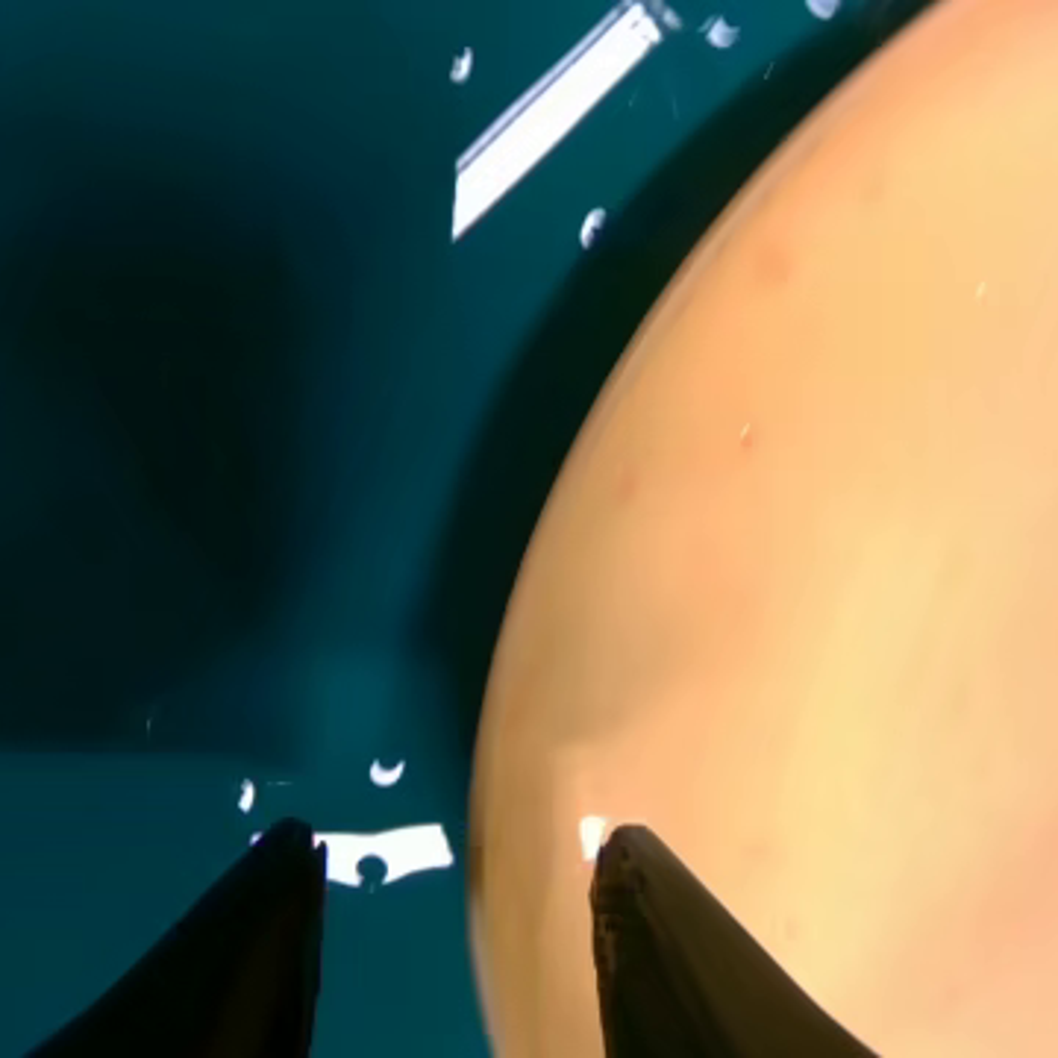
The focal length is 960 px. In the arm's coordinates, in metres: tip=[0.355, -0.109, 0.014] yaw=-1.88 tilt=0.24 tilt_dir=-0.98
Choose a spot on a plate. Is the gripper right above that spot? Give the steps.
Plate: at (930, 442)
Going straight down, the gripper lands at: (430, 780)
Gap right in the image ≈ 0.060 m
Gap up in the image ≈ 0.038 m
Image right, in the arm's axes = (cos(yaw), sin(yaw)) = (cos(-1.88), sin(-1.88)) = (-0.304, -0.953)
Image up, in the arm's axes = (-sin(yaw), cos(yaw)) = (0.953, -0.304)
Move = gap right × image right + gap up × image up = 0.060 × (-0.304, -0.953) + 0.038 × (0.953, -0.304) = (0.018, -0.069) m
Target = tip + move = (0.355, -0.109) + (0.018, -0.069) = (0.373, -0.178) m
Length of the move = √(0.018² + (-0.069)²) = 0.071 m
Lined up (within 0.02 m)? 0.071 ≥ 0.02, so no
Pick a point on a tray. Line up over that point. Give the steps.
Tray: at (930, 559)
Going straight down, the gripper lands at: (430, 780)
Gap right in the image ≈ 0.062 m
Gap up in the image ≈ 0.024 m
Image right, in the arm's axes = (cos(yaw), sin(yaw)) = (cos(-1.88), sin(-1.88)) = (-0.304, -0.953)
Image up, in the arm's axes = (-sin(yaw), cos(yaw)) = (0.953, -0.304)
Move = gap right × image right + gap up × image up = 0.062 × (-0.304, -0.953) + 0.024 × (0.953, -0.304) = (0.004, -0.066) m
Target = tip + move = (0.355, -0.109) + (0.004, -0.066) = (0.359, -0.175) m
Length of the move = √(0.004² + (-0.066)²) = 0.066 m
Lined up already (within 0.02 m)? 0.066 ≥ 0.02, so no
